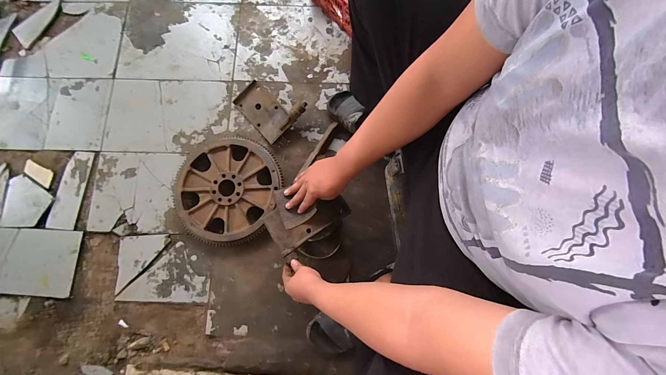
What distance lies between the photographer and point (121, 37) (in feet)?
3.05

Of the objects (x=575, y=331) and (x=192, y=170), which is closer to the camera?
(x=575, y=331)

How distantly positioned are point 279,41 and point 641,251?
1.00m

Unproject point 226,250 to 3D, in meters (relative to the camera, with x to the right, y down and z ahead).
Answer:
(-0.305, 0.182, 0.820)

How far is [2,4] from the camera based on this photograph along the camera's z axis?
0.92 metres

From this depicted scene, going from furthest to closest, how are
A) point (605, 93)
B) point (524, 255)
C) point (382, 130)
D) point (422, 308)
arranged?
point (382, 130) > point (422, 308) > point (524, 255) > point (605, 93)

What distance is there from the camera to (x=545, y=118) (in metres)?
0.25

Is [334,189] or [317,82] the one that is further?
[317,82]

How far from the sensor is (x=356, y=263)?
0.82 metres

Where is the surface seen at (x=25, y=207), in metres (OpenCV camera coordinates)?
(-0.871, 0.055, 0.809)

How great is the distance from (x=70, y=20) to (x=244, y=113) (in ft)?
2.17

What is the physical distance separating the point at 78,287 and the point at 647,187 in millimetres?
1117

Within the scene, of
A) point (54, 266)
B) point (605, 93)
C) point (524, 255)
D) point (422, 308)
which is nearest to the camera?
point (605, 93)

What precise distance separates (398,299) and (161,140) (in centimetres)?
84.3

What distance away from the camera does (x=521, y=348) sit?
23.0 cm

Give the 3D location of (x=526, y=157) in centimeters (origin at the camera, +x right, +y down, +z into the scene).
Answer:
(19.0, -3.0, 28.0)

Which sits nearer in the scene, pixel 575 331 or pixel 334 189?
pixel 575 331

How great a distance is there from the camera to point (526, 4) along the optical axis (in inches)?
10.62

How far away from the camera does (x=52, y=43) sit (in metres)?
0.91

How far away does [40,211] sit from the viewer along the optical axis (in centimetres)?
81.3

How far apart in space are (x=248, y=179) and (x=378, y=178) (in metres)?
0.38

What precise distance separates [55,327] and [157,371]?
0.30 meters

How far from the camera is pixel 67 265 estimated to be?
785 millimetres
